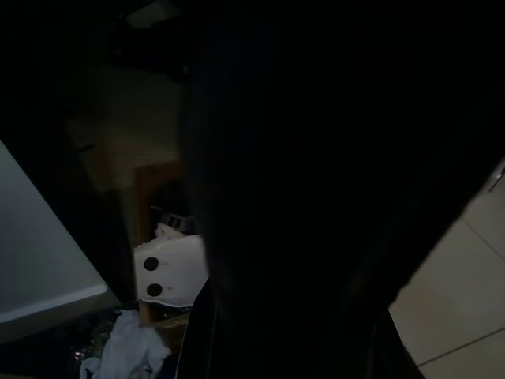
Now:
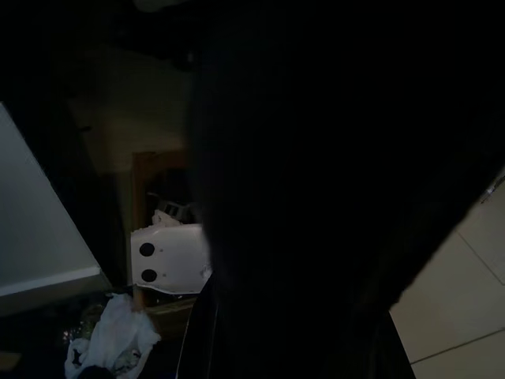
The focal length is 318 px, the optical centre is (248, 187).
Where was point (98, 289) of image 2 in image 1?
[107, 307]
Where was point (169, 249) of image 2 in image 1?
[173, 261]
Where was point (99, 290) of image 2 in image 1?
[108, 307]
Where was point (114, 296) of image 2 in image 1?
[122, 313]
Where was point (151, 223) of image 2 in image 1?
[155, 236]
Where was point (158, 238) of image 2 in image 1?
[162, 252]
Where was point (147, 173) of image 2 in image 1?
[148, 187]
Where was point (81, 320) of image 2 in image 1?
[92, 338]
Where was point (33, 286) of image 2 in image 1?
[42, 308]
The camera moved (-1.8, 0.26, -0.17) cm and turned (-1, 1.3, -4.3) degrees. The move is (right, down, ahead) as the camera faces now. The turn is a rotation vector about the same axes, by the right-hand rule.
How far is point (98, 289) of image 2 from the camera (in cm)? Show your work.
In image 1: (107, 307)
Lens distortion: small
Corrected for the turn = (107, 307) rotated by (1, -1.3, 4.3) degrees = (91, 291)
Disparity in x = 91 - 98 = -7 px, too small to triangulate
Depth by eye ≈ 77.2 cm
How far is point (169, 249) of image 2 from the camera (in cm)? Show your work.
In image 1: (173, 261)
Lens distortion: small
Corrected for the turn = (173, 261) rotated by (1, -1.3, 4.3) degrees = (160, 249)
Disparity in x = 160 - 169 = -9 px, too small to triangulate
Depth by eye ≈ 69.7 cm
